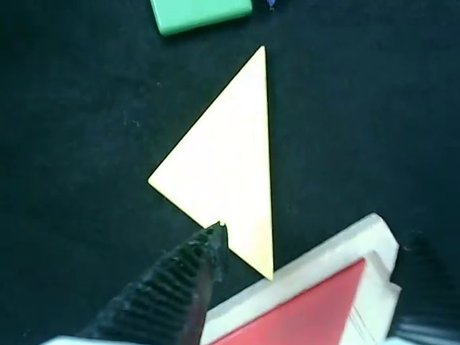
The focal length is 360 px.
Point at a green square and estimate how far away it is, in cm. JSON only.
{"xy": [199, 14], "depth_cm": 13.2}
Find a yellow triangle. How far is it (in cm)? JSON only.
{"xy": [226, 167], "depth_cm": 14.9}
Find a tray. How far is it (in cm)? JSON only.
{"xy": [351, 247], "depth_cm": 16.0}
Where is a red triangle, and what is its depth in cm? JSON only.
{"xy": [295, 334], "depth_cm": 16.5}
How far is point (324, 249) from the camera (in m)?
0.163
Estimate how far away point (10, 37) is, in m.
0.135
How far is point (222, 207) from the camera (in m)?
0.153
